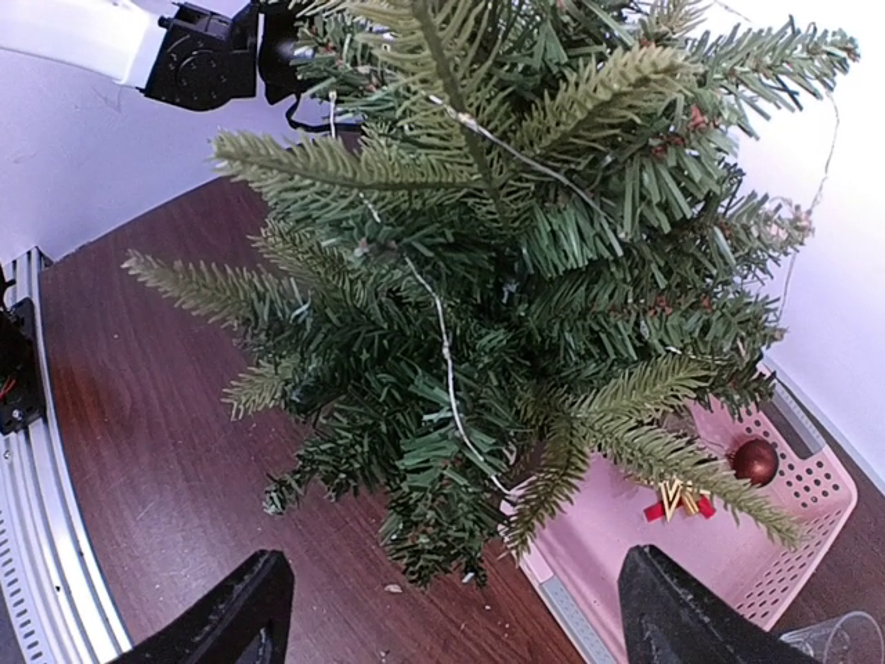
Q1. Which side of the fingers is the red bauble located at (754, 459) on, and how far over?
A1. I'd say 28.8 cm right.

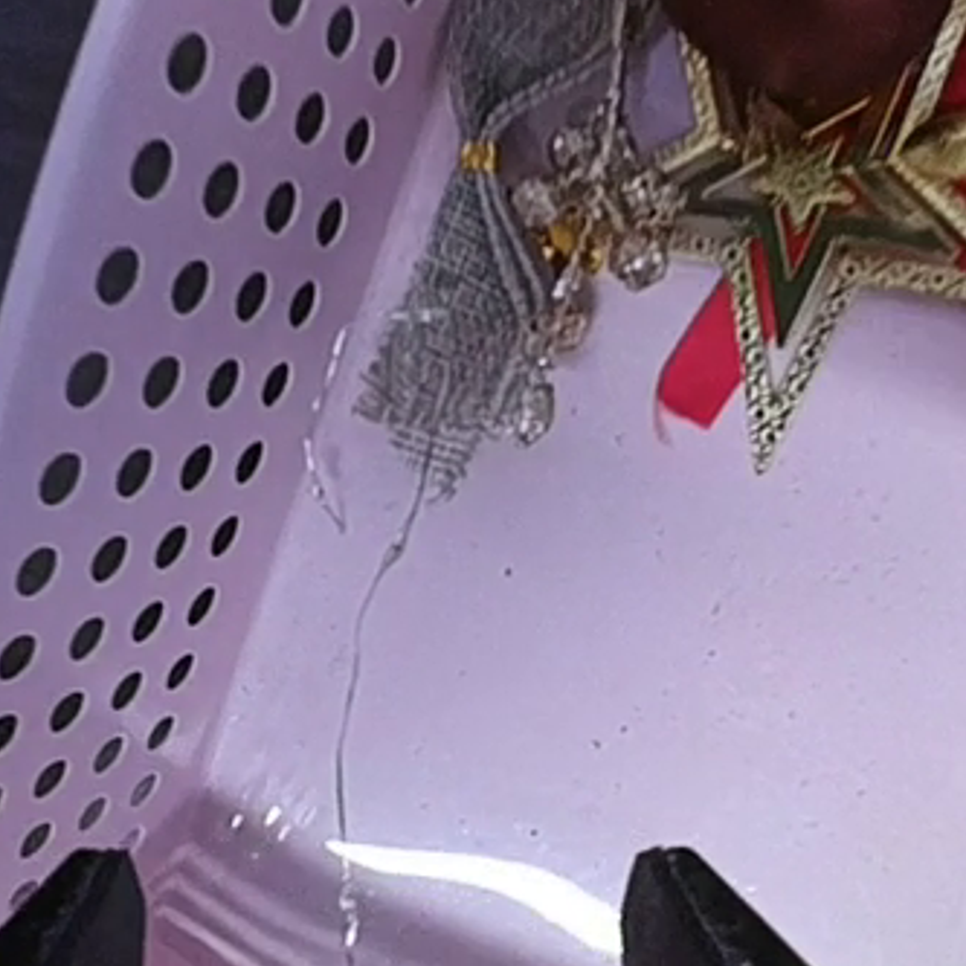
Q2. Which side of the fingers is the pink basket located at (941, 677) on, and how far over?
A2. I'd say 9.5 cm right.

